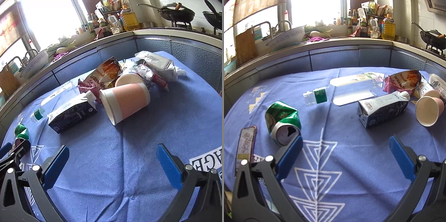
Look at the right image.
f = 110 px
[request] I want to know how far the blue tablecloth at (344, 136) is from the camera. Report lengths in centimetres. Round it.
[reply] I'd say 21 cm.
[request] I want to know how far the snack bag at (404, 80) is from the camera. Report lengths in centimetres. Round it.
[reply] I'd say 26 cm.
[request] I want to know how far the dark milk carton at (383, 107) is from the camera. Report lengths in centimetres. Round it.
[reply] I'd say 19 cm.
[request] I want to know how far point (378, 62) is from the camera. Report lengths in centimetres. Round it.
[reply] I'd say 82 cm.
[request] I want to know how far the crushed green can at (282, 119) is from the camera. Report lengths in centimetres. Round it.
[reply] I'd say 18 cm.
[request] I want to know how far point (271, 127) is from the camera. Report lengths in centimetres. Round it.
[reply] I'd say 21 cm.
